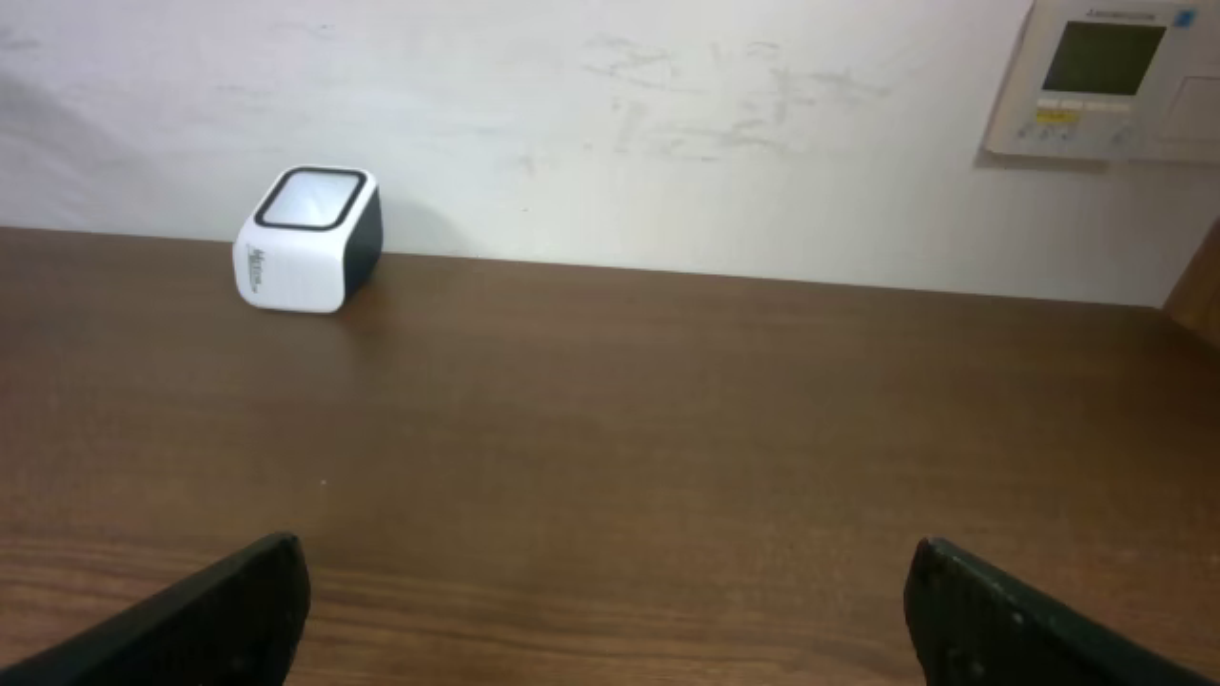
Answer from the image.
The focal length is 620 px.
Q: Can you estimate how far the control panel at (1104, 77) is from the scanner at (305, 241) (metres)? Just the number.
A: 0.690
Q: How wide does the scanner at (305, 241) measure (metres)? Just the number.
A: 0.125
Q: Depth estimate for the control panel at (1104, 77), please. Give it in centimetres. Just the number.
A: 53.3
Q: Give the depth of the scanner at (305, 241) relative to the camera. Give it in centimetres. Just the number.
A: 48.9
